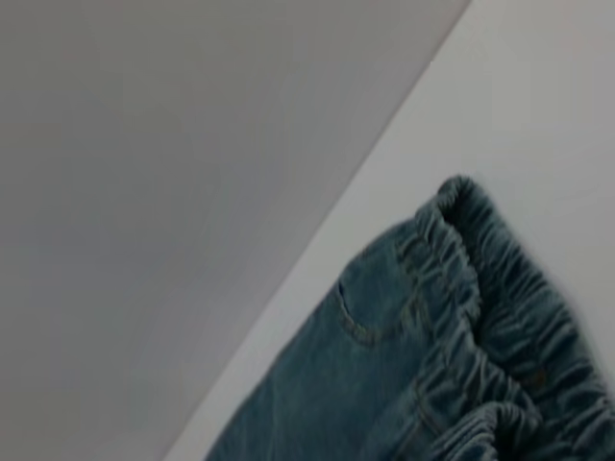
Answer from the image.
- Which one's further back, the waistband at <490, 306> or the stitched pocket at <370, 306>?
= stitched pocket
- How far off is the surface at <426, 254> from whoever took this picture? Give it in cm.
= 29.5
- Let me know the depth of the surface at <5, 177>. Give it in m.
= 0.409
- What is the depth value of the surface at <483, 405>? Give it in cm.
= 22.8
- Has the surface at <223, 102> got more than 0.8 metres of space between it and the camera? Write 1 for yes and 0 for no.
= 0
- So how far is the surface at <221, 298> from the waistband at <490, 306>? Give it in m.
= 0.327
